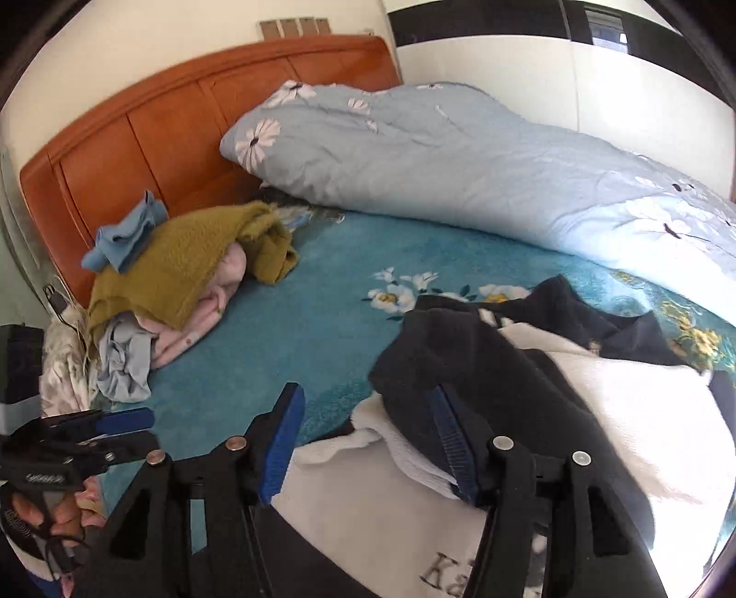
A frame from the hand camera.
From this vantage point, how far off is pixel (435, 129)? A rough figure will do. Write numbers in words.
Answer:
Sixty-nine centimetres.
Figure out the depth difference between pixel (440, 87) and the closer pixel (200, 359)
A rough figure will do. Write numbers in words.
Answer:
Fifty-seven centimetres.
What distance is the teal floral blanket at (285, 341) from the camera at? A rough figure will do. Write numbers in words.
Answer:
Thirty-two centimetres.
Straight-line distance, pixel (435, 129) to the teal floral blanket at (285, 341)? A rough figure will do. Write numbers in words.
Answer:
Seventy-five centimetres.
